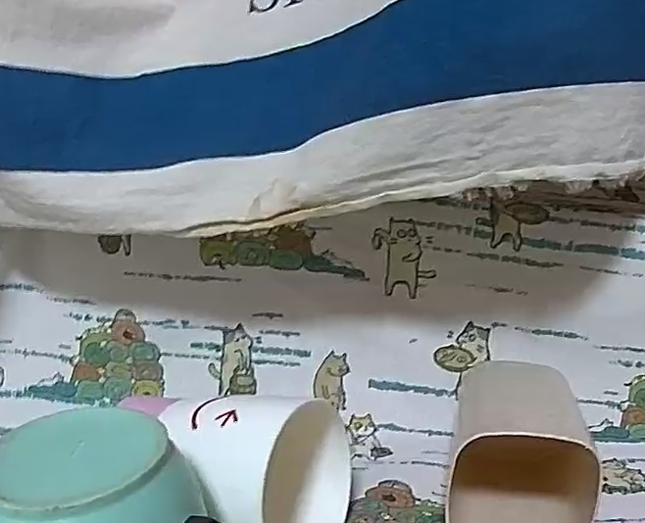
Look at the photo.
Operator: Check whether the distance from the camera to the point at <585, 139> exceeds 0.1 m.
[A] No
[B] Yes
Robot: [B] Yes
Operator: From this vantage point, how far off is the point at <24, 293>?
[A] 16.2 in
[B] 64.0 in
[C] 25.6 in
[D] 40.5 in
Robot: [A] 16.2 in
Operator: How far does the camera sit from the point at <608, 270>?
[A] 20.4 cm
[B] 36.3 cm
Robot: [B] 36.3 cm
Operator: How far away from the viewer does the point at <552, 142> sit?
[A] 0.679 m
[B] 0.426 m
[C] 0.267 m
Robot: [C] 0.267 m
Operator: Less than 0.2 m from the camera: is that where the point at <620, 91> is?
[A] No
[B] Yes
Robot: [A] No
